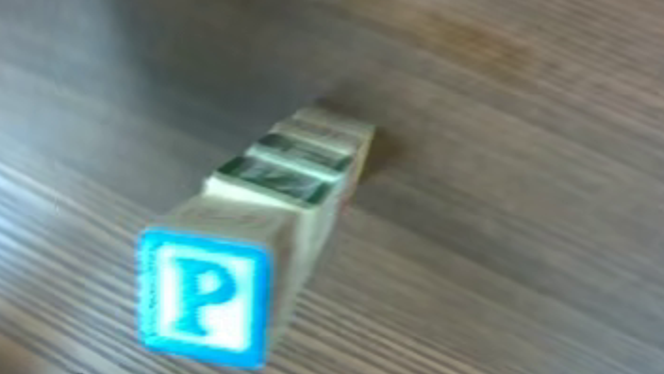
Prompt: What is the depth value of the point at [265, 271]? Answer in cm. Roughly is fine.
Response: 13 centimeters

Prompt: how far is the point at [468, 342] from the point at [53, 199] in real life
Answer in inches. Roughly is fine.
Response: 9 inches

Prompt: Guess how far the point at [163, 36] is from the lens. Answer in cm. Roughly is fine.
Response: 28 centimeters

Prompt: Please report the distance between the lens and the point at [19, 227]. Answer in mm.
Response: 315 millimeters

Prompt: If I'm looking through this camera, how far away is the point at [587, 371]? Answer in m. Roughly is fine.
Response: 0.28 meters

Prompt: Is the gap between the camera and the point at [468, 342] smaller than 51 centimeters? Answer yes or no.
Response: yes

